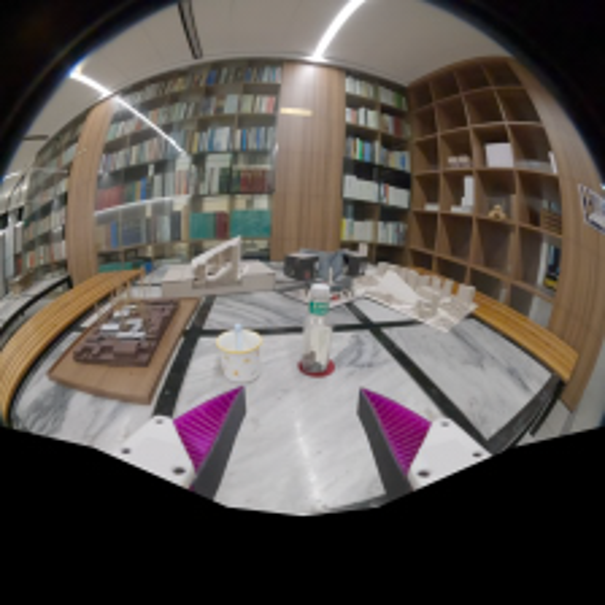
Q: Estimate the distance between the camera and the point at (209, 239).
A: 2.33 m
Q: Which is closest to the camera between the point at (471, 298) and the point at (352, 144)?
A: the point at (471, 298)
Q: Nearer to camera: the point at (392, 293), or the point at (239, 141)?
A: the point at (392, 293)
